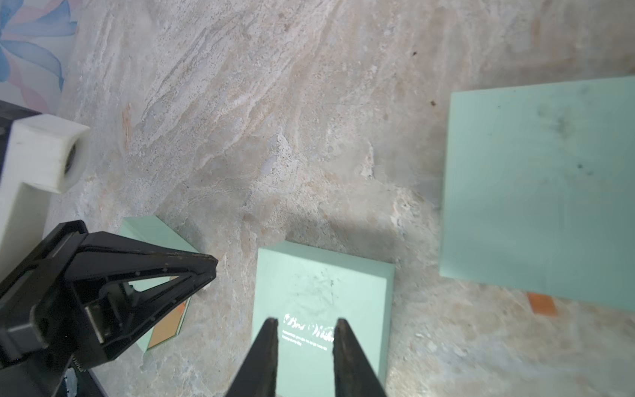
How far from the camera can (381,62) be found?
0.19 meters

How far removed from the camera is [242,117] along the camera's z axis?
0.24m

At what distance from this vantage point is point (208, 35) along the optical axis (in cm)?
26.2

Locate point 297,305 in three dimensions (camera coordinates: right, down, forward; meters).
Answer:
(-0.014, 0.068, 0.175)

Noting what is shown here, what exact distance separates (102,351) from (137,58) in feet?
1.05

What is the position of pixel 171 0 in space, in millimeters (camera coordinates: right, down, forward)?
(-175, -221, 288)

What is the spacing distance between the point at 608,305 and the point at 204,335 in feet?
0.95

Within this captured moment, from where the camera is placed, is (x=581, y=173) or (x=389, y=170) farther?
(x=389, y=170)

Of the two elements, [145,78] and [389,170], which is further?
[145,78]

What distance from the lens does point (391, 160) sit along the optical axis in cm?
18.6

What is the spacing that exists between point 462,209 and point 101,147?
0.44 meters

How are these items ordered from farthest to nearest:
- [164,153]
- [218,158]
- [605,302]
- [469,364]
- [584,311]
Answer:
1. [164,153]
2. [218,158]
3. [469,364]
4. [584,311]
5. [605,302]

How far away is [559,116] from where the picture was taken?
12.6 cm

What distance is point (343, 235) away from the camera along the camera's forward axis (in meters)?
0.20

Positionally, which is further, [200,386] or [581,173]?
[200,386]

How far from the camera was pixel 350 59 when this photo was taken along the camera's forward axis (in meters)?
0.20

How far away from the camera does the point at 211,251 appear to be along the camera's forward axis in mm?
255

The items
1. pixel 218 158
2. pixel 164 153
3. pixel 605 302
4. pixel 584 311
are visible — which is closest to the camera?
pixel 605 302

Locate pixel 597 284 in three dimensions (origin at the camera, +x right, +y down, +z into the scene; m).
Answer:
(0.129, 0.037, 0.122)

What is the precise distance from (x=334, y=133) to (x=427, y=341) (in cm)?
15.4

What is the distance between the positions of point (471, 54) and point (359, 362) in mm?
187

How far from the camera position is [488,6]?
0.17 m

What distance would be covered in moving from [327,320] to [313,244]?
5.9cm
